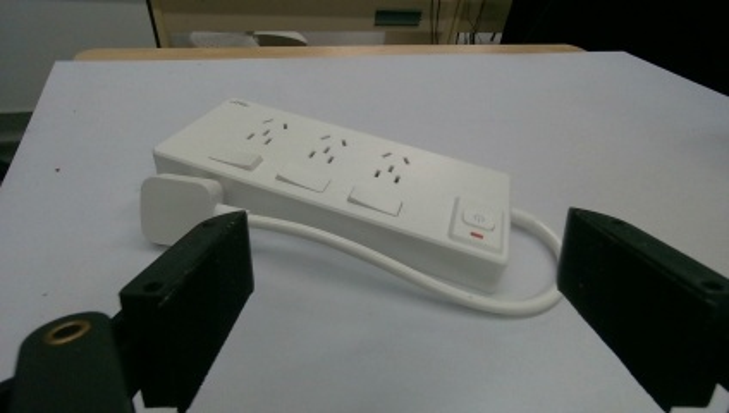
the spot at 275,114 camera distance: 10.7 in
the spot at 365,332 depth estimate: 6.9 in
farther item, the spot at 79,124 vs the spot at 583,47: the spot at 583,47
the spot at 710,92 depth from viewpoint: 20.7 in
